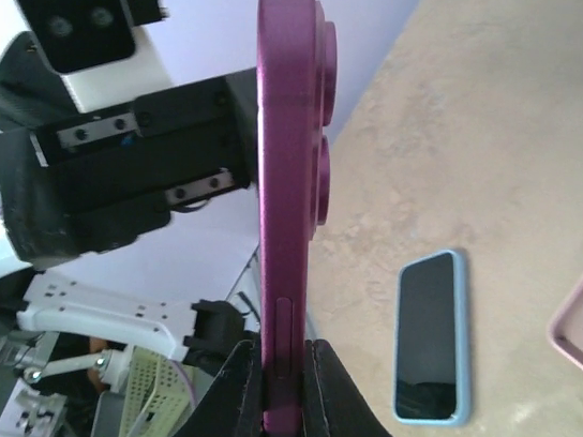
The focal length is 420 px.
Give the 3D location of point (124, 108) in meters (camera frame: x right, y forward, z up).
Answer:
(-0.087, 0.217, 0.058)

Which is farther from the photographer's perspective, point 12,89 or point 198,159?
point 12,89

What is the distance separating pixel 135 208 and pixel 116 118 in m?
0.05

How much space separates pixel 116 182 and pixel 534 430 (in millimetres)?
307

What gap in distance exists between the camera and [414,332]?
1.283ft

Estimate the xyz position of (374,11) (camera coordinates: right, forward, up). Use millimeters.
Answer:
(141, 711, 353)

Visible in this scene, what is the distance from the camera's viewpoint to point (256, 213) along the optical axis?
84.2 cm

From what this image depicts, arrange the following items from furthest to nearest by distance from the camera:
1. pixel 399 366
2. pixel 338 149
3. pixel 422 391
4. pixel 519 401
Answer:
pixel 338 149 > pixel 399 366 > pixel 422 391 > pixel 519 401

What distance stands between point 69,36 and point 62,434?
13.213ft

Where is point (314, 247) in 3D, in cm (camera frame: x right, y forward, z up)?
(3.5, 65.6, -4.6)

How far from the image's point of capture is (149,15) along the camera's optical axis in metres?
0.20

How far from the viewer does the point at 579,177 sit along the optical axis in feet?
1.06

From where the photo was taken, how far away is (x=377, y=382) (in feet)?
1.39

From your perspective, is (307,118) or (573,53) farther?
(573,53)

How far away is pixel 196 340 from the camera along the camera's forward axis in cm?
50.5

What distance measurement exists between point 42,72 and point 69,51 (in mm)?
78

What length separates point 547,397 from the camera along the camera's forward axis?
28.1cm

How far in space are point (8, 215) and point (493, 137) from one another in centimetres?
41.4

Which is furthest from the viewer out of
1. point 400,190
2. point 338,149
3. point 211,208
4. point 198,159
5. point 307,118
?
point 211,208

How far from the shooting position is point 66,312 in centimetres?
47.2

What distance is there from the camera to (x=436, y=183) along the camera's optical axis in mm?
464

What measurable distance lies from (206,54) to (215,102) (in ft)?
1.73

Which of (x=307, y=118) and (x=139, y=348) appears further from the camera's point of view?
(x=139, y=348)
